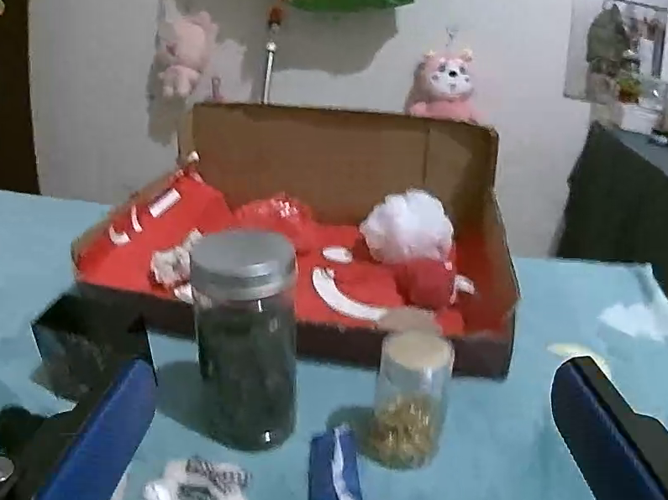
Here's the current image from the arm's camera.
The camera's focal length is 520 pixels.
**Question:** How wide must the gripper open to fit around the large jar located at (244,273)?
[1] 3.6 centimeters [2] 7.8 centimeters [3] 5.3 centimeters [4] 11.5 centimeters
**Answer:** 3

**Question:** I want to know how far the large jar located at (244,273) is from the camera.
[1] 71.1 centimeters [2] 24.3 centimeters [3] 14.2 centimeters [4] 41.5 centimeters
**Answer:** 2

